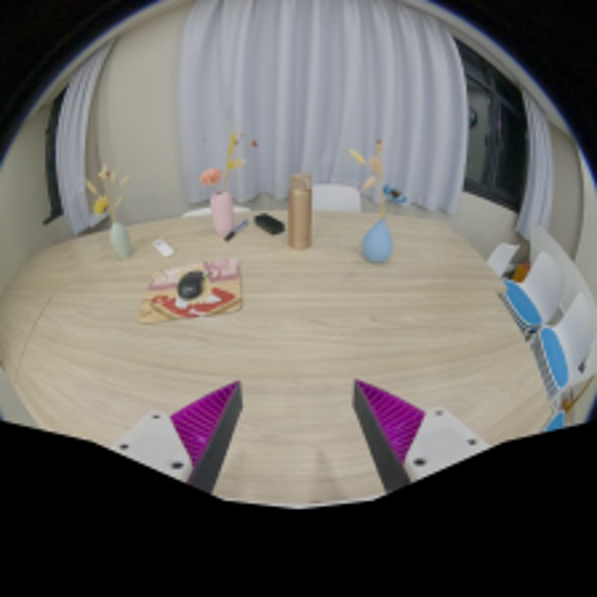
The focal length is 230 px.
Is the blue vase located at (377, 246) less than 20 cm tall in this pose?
Yes.
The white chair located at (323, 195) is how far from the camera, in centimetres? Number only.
119.1
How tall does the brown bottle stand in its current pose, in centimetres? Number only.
20.6
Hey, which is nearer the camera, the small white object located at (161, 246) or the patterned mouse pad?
patterned mouse pad
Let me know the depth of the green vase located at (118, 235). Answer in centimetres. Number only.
56.9
